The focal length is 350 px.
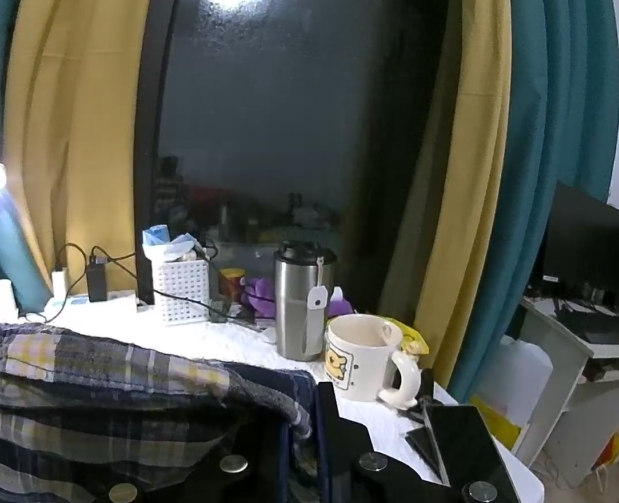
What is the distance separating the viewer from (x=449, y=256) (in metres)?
0.745

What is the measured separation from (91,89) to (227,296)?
1.549 ft

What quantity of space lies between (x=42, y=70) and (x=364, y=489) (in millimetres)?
671

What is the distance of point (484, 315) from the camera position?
829 millimetres

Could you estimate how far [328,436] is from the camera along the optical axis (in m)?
0.081

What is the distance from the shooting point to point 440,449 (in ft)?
1.016

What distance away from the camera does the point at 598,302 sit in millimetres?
1078

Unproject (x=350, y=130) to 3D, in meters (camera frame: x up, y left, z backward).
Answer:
(0.276, -0.091, -0.766)

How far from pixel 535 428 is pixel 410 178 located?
86.3cm

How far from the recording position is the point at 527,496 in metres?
0.248

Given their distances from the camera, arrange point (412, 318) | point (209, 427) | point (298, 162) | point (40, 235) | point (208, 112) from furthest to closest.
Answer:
point (412, 318)
point (298, 162)
point (208, 112)
point (40, 235)
point (209, 427)

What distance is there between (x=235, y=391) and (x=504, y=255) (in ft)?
2.875

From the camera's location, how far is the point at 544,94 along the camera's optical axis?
0.696 metres

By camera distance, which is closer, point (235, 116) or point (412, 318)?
point (235, 116)

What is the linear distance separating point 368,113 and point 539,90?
461 mm

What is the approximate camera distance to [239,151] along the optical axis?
68.3 cm

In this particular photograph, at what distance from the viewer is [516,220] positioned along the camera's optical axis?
2.544 feet

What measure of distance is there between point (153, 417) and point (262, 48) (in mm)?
728

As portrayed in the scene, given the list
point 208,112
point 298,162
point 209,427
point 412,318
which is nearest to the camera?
point 209,427

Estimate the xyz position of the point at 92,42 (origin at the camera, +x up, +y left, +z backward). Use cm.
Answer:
(37.4, 35.7, -43.9)

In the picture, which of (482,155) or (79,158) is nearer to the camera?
(79,158)

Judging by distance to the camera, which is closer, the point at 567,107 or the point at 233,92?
the point at 233,92

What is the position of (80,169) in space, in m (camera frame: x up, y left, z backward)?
(0.162, 0.400, -0.523)
